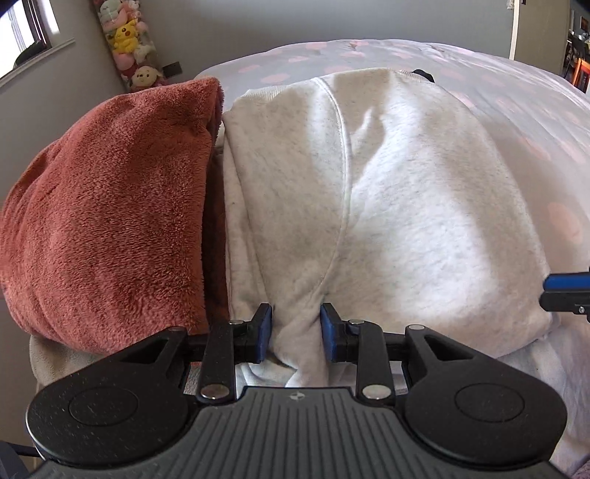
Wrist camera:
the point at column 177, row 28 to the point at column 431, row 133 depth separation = 98.6 centimetres
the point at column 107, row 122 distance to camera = 16.7 centimetres
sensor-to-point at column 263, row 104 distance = 22.6 centimetres
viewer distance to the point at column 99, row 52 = 95.8 centimetres
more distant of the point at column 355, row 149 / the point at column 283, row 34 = the point at column 283, row 34
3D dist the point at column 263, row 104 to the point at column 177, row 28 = 168.8 centimetres
